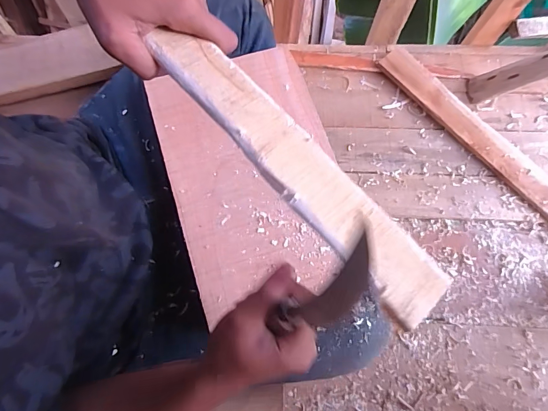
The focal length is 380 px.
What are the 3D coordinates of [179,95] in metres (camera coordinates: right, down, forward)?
(-0.121, -0.140, 0.483)

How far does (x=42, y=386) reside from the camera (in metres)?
0.292

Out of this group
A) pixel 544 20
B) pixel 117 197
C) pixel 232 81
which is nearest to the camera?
pixel 232 81

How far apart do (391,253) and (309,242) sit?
8.14 inches

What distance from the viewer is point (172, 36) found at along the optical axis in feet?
0.931

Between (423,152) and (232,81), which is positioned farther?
(423,152)

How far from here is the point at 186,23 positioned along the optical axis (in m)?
0.276

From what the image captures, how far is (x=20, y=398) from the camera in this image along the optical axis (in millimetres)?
262

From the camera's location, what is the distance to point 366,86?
755 millimetres

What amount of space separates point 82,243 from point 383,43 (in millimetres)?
692

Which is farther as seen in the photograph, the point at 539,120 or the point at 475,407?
the point at 539,120

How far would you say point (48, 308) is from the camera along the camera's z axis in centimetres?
30.7

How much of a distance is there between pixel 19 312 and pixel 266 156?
0.672 ft

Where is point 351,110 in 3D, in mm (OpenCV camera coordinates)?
(153, -189, 745)

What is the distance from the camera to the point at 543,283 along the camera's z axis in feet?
2.114

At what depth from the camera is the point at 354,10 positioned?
1.188 metres

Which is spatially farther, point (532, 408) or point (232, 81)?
point (532, 408)

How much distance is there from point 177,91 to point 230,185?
0.143 meters

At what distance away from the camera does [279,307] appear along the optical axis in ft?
0.899

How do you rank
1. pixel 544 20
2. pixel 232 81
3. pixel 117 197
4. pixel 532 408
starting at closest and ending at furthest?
pixel 232 81, pixel 117 197, pixel 532 408, pixel 544 20

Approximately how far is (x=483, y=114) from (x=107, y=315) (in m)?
0.738

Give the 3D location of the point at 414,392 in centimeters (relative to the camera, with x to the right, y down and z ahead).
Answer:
(22.0, 29.4, 59.0)

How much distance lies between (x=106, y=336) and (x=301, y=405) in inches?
13.03
